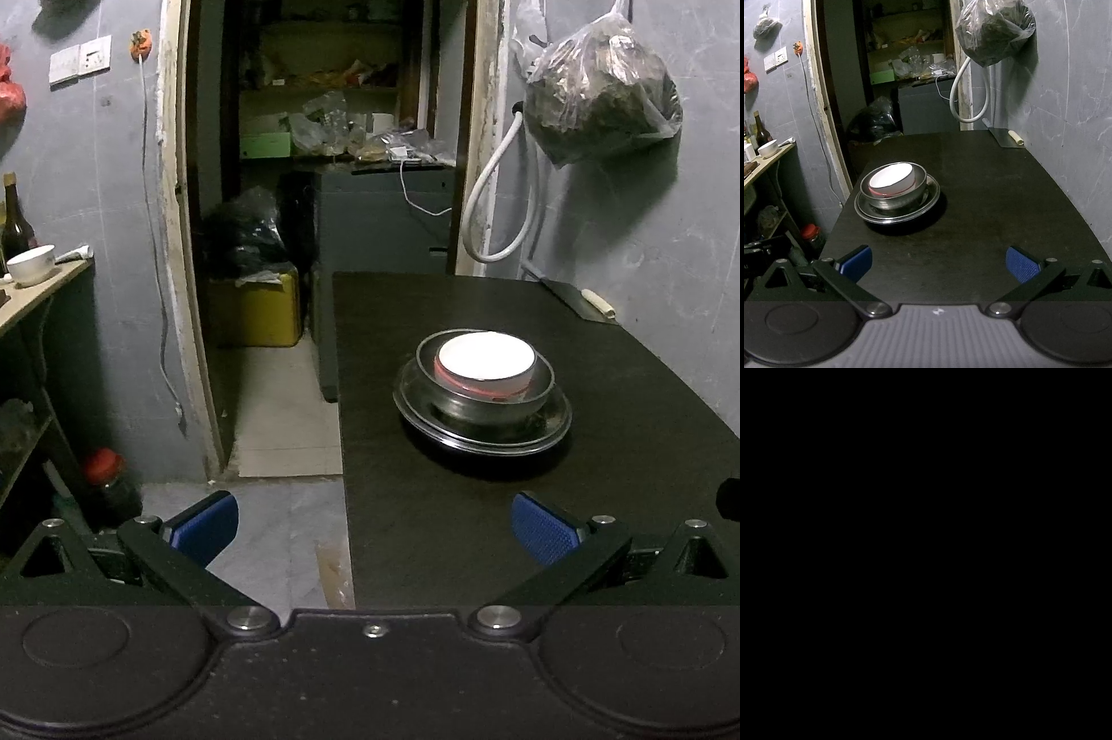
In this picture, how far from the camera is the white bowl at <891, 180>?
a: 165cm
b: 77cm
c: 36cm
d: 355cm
c
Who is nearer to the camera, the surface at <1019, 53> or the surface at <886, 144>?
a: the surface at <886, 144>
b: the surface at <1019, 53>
b
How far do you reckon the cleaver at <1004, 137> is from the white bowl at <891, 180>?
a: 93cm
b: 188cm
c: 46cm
c
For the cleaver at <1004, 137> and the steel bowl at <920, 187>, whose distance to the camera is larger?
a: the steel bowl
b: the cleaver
b
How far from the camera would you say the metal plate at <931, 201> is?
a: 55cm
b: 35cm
b
